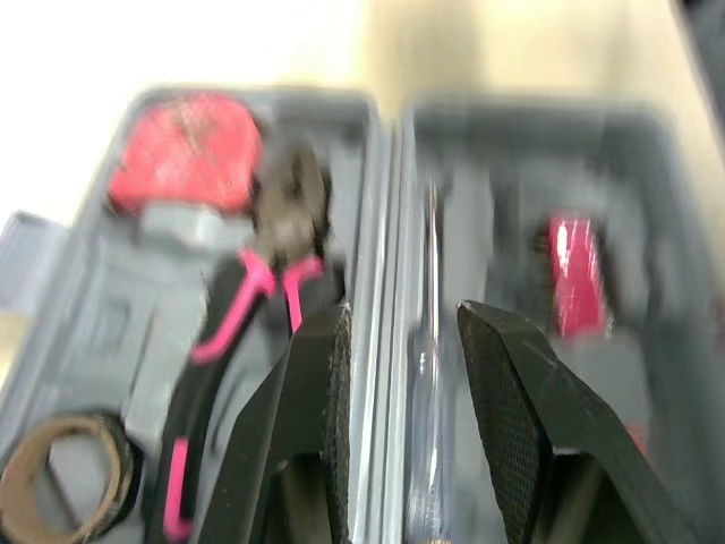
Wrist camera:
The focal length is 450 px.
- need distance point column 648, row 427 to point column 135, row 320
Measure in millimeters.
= 179
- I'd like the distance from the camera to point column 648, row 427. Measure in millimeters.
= 143
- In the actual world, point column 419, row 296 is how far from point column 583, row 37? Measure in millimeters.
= 186
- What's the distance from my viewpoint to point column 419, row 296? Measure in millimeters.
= 160
